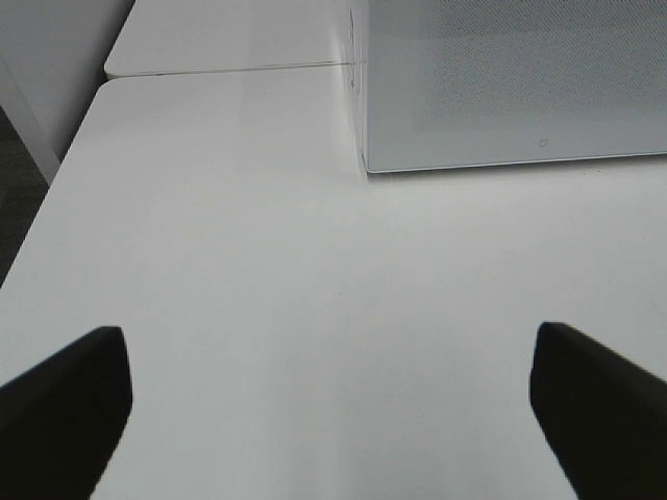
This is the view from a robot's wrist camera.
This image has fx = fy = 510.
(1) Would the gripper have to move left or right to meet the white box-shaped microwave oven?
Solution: right
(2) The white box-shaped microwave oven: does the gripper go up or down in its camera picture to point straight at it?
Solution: up
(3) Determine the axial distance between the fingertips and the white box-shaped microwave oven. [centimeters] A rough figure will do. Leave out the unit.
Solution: 34
